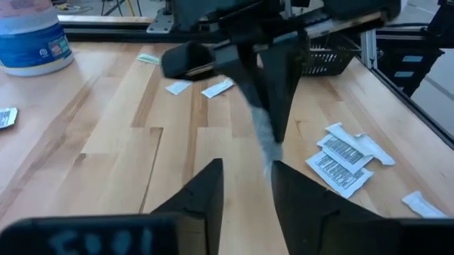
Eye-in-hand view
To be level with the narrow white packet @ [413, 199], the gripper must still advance 3.7 in.
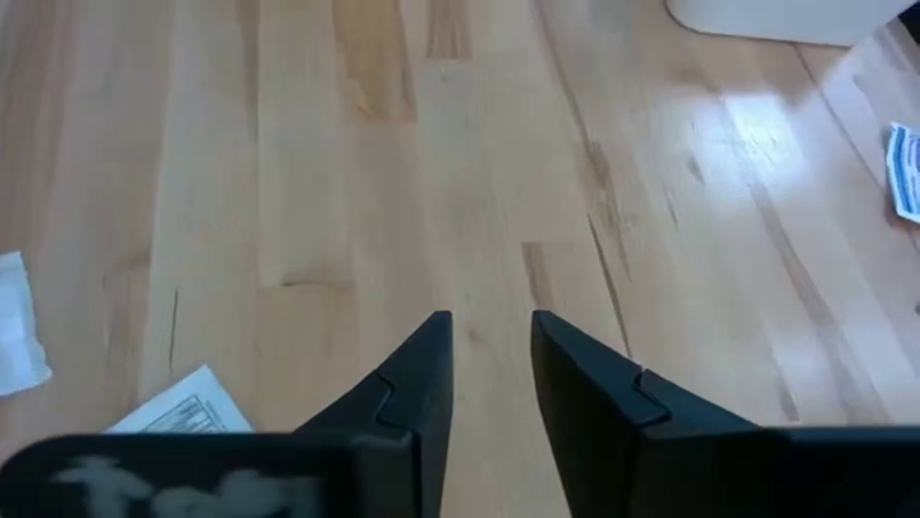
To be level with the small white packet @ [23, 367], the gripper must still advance 2.4 in.
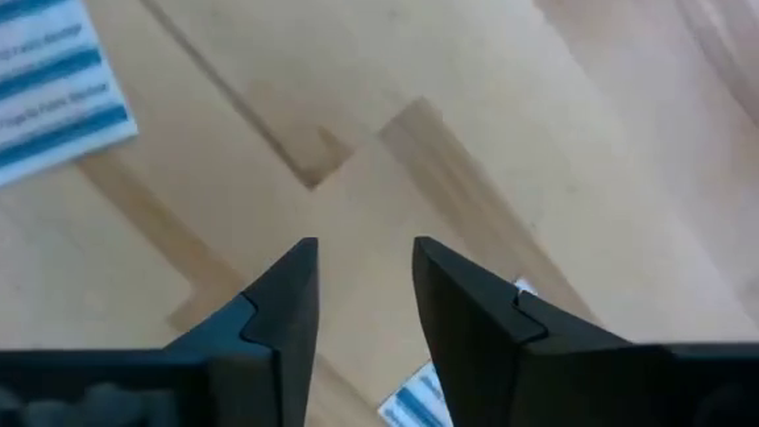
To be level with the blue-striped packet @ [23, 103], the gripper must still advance 0.7 in.
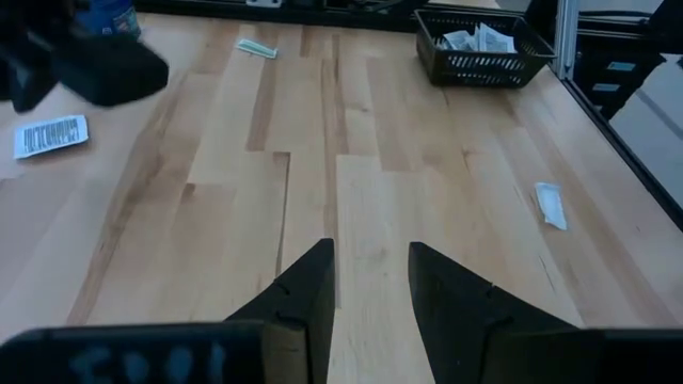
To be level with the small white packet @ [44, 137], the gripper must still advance 8.4 in.
